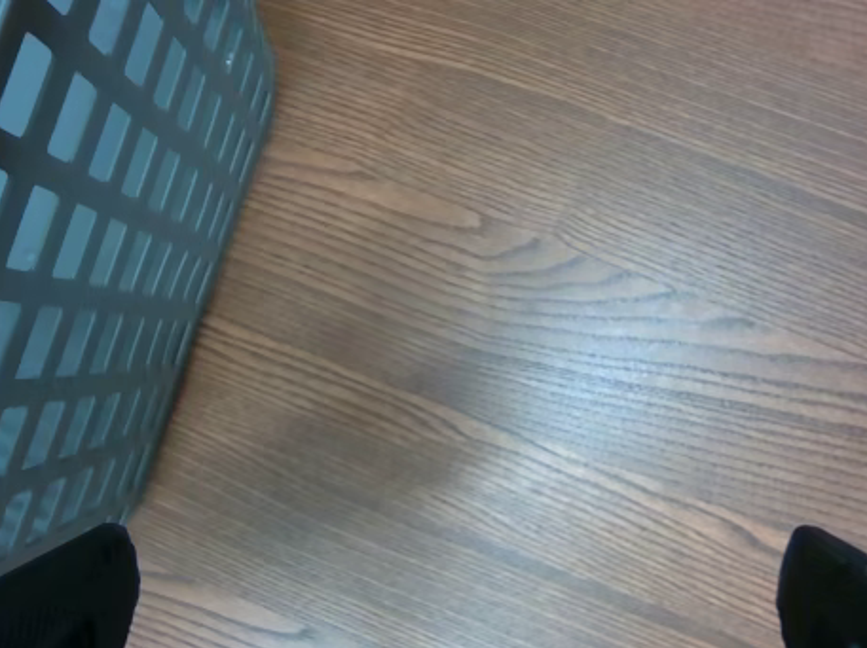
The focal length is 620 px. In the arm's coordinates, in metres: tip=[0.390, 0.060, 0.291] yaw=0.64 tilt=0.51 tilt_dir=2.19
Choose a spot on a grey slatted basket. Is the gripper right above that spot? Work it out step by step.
Grey slatted basket: at (42, 180)
Spot straight below the gripper: (440, 421)
Error right in the picture: about -0.121 m
Error up in the picture: about 0.086 m
Picture right, in the arm's axes = (cos(yaw), sin(yaw)) = (cos(0.64), sin(0.64)) = (0.802, 0.597)
Picture up, in the arm's axes = (-sin(yaw), cos(yaw)) = (-0.597, 0.802)
Move = error right * picture right + error up * picture up = -0.121 * (0.802, 0.597) + 0.086 * (-0.597, 0.802) = (-0.148, -0.003) m
Target = tip + move = (0.390, 0.060) + (-0.148, -0.003) = (0.242, 0.057) m
Length of the move = sqrt((-0.148)^2 + (-0.003)^2) = 0.148 m
Lined up (within 0.02 m)? 0.148 >= 0.02, so no
